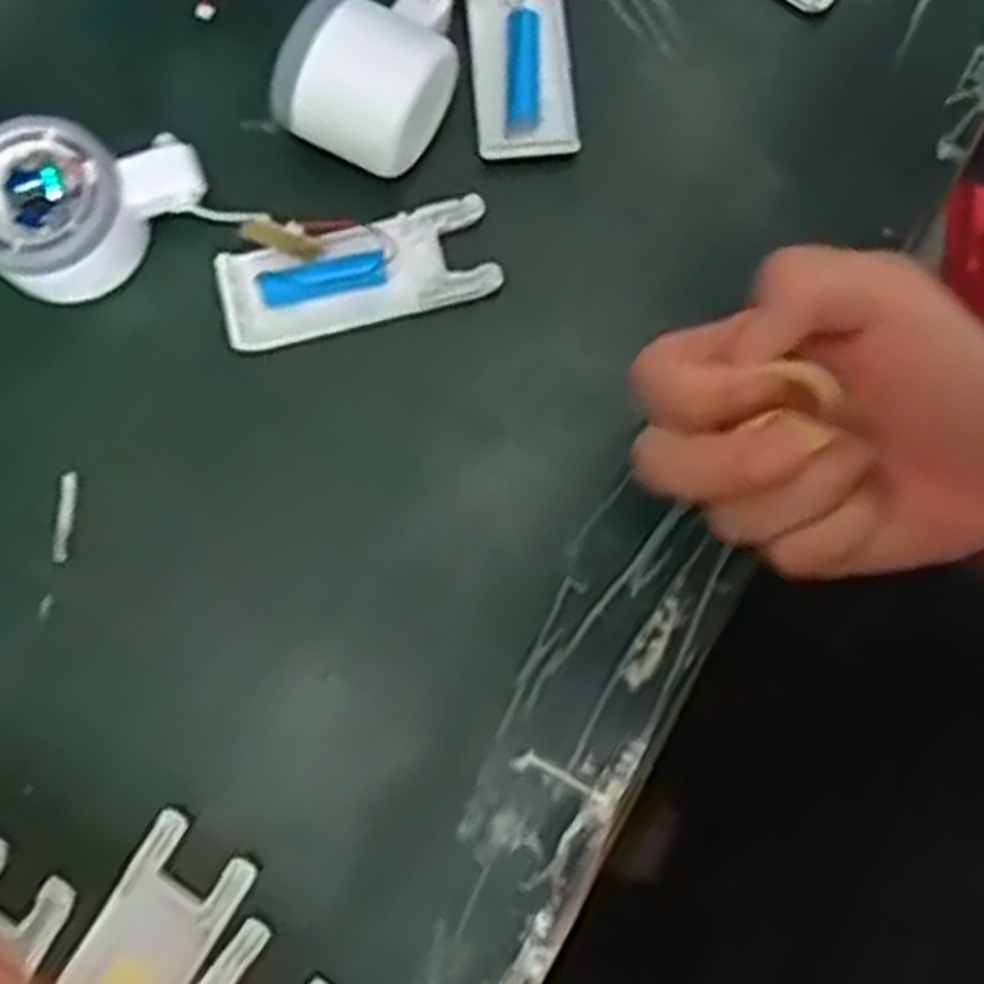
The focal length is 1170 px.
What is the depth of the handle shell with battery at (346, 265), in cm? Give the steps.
Endpoints: (225, 331), (499, 265)
Real size ≈ 10.8 cm
Size in pixels = √((499 - 225)² + (331 - 265)²) = 282 px
Distance from the camera = focal length × real size / size in pixels = 1170 × 10.8 / 282 = 44.8 cm
